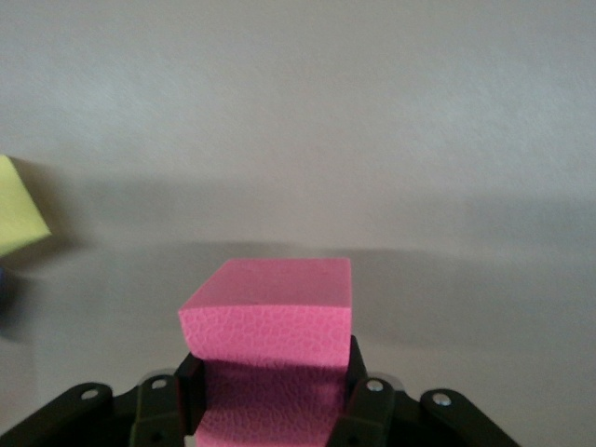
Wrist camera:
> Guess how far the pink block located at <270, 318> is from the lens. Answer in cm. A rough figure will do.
12 cm
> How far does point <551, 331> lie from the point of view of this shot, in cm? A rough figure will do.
26 cm
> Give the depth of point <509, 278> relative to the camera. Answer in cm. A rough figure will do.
25 cm
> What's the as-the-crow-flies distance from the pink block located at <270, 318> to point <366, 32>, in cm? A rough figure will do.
20 cm
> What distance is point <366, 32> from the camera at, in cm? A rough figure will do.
23 cm
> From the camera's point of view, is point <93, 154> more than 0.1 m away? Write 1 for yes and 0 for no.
1
